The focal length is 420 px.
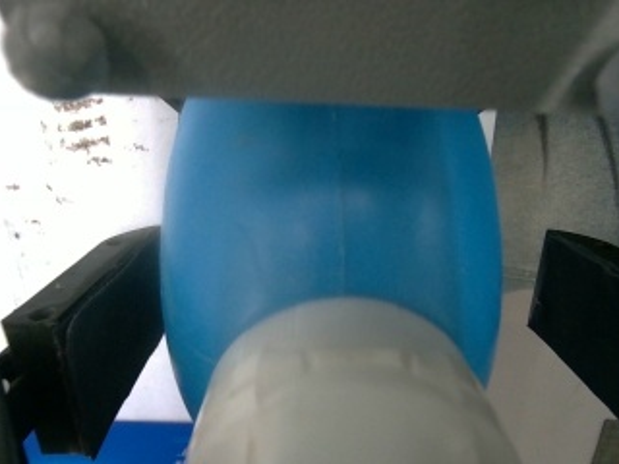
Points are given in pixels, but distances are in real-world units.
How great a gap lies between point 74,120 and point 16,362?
0.702 feet

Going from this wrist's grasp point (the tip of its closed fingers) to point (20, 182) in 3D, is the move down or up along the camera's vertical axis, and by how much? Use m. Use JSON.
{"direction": "up", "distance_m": 0.038}

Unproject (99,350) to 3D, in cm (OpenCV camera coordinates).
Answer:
(-3.7, 2.1, 7.4)

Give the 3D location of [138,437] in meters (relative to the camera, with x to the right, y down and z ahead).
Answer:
(-0.122, 0.147, 0.298)

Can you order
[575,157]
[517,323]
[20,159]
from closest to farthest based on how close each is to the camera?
[20,159]
[575,157]
[517,323]

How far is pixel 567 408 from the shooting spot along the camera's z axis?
1053mm

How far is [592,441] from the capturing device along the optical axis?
42.71 inches

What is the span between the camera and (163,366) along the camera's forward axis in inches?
11.47

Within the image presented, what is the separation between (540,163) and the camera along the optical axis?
0.338m

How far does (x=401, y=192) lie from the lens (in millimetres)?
66

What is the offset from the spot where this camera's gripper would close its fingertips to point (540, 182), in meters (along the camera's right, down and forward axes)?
(0.177, -0.047, 0.223)

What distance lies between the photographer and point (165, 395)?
0.984 ft

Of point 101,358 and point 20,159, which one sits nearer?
point 101,358

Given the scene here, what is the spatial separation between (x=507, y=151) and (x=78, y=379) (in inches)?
13.99

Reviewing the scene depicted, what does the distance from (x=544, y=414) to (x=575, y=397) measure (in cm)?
8.6

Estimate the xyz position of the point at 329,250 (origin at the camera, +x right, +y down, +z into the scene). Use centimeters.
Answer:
(0.3, 0.3, 6.3)

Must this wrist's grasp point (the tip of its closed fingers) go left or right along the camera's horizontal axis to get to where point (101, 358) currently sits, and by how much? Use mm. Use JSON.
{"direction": "left", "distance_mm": 46}

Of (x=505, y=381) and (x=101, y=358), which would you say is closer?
(x=101, y=358)

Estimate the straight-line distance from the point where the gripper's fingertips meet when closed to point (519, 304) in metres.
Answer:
0.963

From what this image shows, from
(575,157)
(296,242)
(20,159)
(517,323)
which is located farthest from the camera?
(517,323)

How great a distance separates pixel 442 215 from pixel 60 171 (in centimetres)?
25.2

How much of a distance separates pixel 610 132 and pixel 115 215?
1.201 ft

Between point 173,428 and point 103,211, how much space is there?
16.5 cm

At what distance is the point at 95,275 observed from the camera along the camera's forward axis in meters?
0.076

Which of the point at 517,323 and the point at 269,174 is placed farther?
the point at 517,323

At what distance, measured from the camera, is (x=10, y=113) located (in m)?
0.240

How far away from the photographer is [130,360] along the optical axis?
8.4 cm
